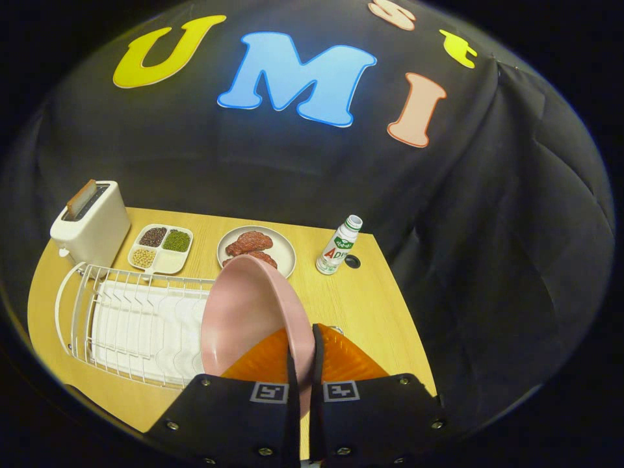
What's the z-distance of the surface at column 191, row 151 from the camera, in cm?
About 47.2 cm.
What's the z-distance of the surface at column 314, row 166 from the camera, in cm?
About 58.0 cm.
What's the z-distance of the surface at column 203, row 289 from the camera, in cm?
About 39.6 cm.
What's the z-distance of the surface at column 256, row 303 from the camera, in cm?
About 20.2 cm.
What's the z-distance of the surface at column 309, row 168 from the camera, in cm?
About 58.4 cm.
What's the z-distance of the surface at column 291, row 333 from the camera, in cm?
About 10.2 cm.
